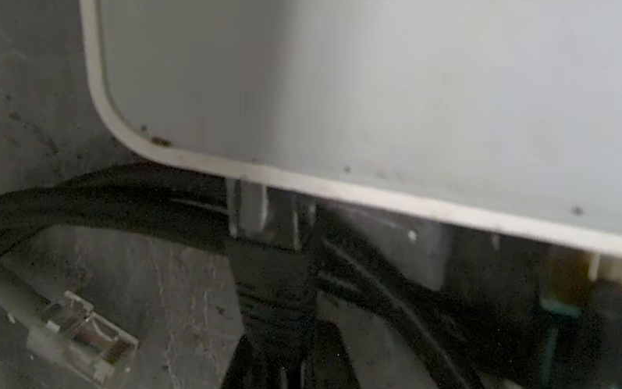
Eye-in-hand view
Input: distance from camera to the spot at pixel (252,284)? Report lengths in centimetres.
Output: 8.7 centimetres
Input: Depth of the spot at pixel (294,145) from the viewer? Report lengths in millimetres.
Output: 66 millimetres
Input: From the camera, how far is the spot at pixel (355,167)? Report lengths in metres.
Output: 0.066 metres
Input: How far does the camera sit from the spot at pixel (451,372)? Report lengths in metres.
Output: 0.096 metres
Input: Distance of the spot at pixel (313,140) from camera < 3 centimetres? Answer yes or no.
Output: No
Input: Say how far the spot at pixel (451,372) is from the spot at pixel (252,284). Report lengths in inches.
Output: 1.4 inches
